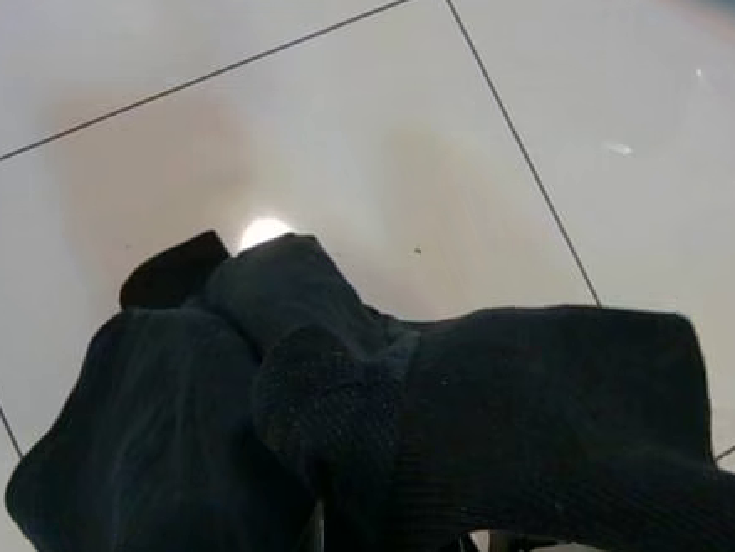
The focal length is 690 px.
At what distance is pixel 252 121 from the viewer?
0.677 metres

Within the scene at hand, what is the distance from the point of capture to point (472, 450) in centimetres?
7.8

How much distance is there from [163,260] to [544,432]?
59.2cm

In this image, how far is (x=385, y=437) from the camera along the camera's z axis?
0.079 meters

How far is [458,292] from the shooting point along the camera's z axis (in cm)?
68.8

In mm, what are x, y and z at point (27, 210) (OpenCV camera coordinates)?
(-318, -61, 618)

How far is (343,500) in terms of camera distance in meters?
0.077

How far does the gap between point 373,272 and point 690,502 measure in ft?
1.942

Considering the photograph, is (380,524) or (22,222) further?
(22,222)

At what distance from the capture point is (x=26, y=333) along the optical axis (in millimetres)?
595

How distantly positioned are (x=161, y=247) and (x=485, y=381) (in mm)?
591

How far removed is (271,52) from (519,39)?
266 millimetres

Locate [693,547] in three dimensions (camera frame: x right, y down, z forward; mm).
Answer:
(40, 34, 83)

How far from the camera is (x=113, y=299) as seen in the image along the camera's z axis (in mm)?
616

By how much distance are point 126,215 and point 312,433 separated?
601 mm

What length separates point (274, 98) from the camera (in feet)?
2.248

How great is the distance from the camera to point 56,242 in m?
0.617

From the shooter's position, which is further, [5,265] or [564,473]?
[5,265]

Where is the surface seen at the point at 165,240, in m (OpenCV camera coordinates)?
(-0.193, -0.032, 0.637)

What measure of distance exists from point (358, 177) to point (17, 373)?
14.60 inches

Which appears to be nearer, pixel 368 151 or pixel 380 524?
pixel 380 524
